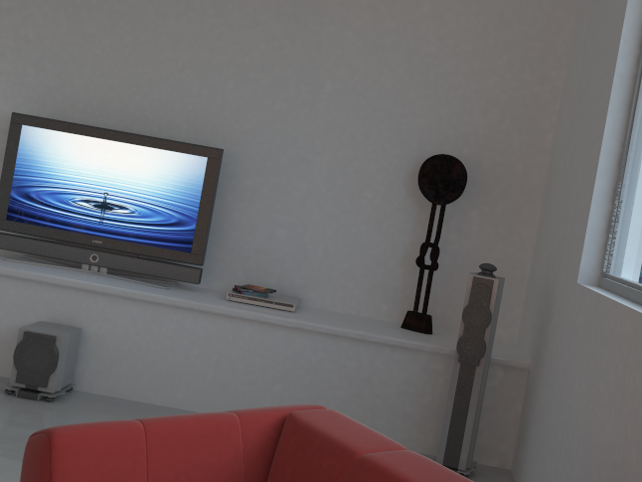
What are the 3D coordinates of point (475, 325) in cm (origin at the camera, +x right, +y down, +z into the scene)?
(85, 46, 480)

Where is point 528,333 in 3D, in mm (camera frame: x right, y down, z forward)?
(1267, 565, 5343)

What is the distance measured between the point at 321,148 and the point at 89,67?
1.62m

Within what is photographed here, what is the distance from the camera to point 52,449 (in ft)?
7.84

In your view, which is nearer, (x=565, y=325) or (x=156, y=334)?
(x=565, y=325)

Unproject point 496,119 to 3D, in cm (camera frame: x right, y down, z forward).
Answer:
(114, -79, 567)

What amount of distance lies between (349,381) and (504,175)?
1.68 meters

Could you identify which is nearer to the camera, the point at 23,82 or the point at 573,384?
the point at 573,384

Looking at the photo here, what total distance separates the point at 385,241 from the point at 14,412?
7.96 feet

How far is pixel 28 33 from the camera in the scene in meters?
5.92

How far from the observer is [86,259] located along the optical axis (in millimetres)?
5702

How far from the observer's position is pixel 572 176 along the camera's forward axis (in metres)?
4.75

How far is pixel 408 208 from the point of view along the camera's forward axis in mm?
5748

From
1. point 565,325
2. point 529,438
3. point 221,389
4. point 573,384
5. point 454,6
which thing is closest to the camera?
point 573,384

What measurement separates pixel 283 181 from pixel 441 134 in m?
1.08

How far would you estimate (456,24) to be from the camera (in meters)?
5.67

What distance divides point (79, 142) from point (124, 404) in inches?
66.2

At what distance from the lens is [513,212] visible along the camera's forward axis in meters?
5.69

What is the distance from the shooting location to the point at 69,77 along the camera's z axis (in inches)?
233

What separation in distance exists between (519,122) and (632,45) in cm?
156

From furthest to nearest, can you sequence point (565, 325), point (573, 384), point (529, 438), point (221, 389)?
point (221, 389) > point (529, 438) > point (565, 325) > point (573, 384)

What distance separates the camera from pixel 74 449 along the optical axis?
95.0 inches

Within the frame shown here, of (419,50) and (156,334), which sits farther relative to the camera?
(419,50)
